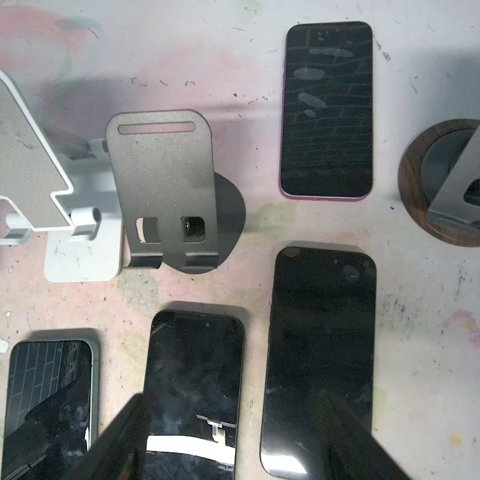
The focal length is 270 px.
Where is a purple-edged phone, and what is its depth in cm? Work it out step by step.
Location: (327, 65)
Opposite edges: (326, 23), (326, 199)
Size in the image = 199 - 23 = 176 px
Physical size ≈ 14.7 cm
Distance from the camera = focal length * physical size / size in the image = 270 * 14.7 / 176 = 22.6 cm
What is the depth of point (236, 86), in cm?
24.3
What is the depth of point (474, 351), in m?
0.186
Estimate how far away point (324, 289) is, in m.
0.196
